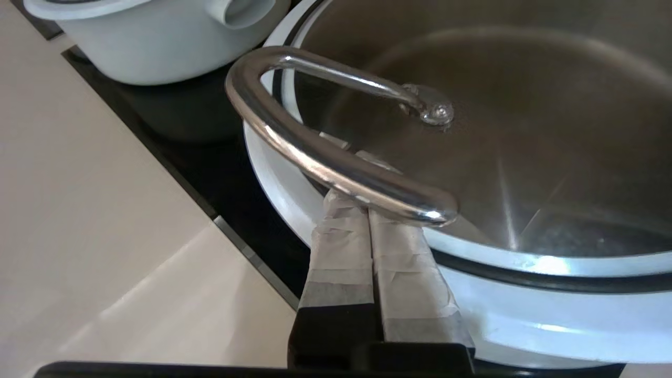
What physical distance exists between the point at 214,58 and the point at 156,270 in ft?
0.891

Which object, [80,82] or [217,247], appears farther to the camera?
[80,82]

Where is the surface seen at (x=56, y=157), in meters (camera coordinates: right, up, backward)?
(-0.349, 0.041, -0.416)

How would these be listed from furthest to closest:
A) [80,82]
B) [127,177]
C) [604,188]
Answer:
[80,82], [127,177], [604,188]

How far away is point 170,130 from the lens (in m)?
0.407

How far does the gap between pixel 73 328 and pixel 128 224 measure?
10.0 centimetres

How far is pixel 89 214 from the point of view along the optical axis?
1.158 ft

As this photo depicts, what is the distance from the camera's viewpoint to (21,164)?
0.421m

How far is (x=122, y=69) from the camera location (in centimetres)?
43.4

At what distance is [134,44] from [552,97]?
45.1 cm

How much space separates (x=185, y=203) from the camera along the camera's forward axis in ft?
1.122

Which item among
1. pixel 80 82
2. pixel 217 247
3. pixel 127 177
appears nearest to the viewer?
pixel 217 247

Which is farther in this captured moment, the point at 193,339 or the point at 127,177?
the point at 127,177

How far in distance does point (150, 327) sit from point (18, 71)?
573 millimetres

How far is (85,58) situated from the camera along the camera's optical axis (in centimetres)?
54.7

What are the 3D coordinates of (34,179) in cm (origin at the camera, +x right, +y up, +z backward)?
(-36.3, 1.4, -40.0)

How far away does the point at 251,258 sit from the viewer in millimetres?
296

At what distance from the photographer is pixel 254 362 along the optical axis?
0.248 metres

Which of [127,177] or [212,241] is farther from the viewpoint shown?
[127,177]

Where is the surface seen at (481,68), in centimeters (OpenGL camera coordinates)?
(13.8, 11.7, -32.3)

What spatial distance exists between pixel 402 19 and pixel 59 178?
0.421 m

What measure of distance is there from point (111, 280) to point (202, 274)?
0.290 feet

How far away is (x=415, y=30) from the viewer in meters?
0.325
